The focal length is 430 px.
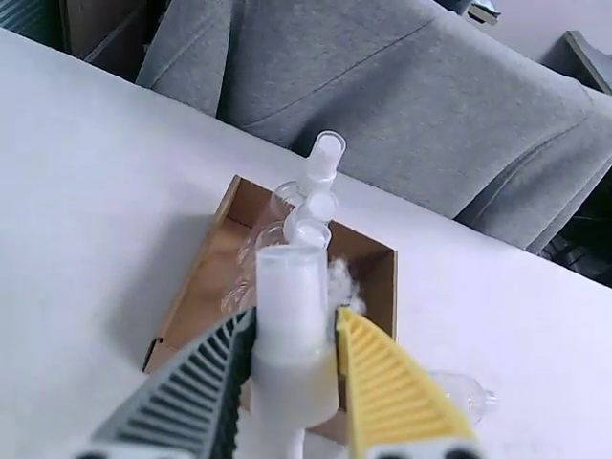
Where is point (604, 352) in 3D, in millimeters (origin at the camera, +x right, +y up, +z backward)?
(329, -133, -475)

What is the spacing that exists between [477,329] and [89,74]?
45.1 centimetres

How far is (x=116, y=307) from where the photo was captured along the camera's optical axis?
0.965 feet

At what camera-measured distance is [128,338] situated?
0.934 feet

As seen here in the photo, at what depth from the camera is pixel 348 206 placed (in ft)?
1.478

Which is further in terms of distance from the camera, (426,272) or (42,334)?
(426,272)

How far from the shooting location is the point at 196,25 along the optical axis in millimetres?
387

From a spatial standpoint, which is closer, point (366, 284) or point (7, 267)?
point (7, 267)

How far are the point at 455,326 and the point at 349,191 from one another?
172mm

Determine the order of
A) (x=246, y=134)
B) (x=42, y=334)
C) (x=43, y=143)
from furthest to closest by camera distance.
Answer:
1. (x=246, y=134)
2. (x=43, y=143)
3. (x=42, y=334)

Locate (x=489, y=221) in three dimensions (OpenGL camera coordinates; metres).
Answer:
(0.221, 0.013, -0.523)

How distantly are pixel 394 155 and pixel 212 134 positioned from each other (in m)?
0.190

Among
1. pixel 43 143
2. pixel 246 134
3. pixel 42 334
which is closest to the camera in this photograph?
pixel 42 334

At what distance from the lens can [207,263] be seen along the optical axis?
345mm

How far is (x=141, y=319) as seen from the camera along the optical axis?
0.970 feet

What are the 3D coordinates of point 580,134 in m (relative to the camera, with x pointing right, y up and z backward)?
(0.266, 0.094, -0.419)

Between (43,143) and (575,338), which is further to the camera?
(575,338)

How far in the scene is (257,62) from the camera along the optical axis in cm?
41.6

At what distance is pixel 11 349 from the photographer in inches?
9.99

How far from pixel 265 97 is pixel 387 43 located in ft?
0.440

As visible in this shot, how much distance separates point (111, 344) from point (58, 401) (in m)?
0.042

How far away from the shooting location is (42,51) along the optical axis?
0.420 meters

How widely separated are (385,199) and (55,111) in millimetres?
330
